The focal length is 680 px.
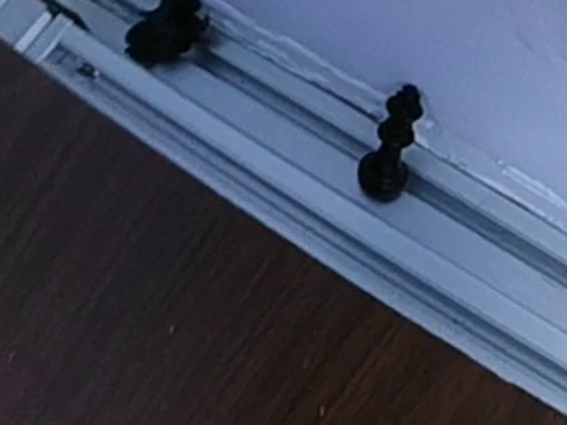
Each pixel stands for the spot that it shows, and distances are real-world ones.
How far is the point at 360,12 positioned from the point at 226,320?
0.339ft

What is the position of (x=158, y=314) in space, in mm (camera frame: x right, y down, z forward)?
(-39, 32, 208)

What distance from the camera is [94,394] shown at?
20.4cm

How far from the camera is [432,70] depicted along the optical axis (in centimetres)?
20.9

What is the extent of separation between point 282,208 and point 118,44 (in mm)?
119

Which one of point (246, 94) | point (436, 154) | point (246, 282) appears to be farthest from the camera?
point (246, 94)

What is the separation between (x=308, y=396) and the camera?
0.19 metres

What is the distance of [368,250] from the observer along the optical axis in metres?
0.23

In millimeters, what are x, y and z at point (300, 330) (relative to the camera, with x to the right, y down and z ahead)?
(5, 35, 199)

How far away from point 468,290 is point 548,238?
5.2cm

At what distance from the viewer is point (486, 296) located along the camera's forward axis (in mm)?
210

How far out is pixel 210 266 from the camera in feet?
0.69

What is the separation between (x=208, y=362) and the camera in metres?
0.20

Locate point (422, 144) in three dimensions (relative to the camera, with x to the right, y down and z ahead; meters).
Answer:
(0.054, -0.027, 0.260)

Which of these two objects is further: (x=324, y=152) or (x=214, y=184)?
(x=324, y=152)

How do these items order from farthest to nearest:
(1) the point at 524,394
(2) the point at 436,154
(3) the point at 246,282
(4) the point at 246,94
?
(4) the point at 246,94, (2) the point at 436,154, (3) the point at 246,282, (1) the point at 524,394

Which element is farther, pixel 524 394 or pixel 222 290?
pixel 222 290

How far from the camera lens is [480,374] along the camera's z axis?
7.34 inches

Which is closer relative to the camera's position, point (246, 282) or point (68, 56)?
point (246, 282)

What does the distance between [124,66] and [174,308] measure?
10.4 centimetres

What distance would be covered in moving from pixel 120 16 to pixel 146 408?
0.603 ft

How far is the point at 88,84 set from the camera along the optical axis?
269mm

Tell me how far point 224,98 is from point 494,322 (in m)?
0.14
